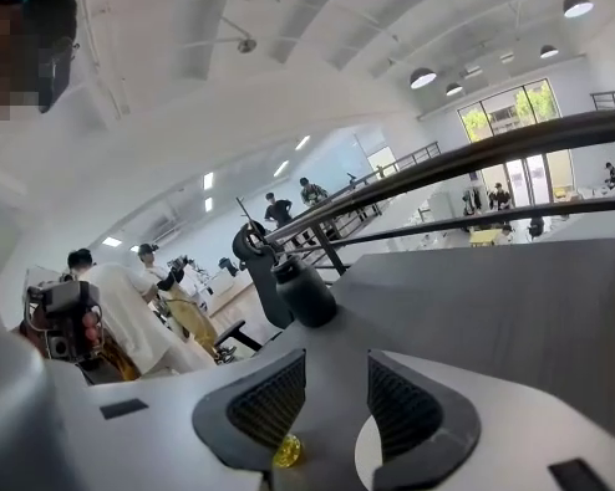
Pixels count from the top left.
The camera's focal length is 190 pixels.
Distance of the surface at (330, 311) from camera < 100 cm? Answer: yes
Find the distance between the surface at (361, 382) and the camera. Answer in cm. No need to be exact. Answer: 27 cm
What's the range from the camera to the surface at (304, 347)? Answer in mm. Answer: 455 mm
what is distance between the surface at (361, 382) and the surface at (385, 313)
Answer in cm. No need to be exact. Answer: 17 cm
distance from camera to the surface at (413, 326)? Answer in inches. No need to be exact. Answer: 12 in
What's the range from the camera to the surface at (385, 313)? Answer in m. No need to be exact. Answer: 0.39 m
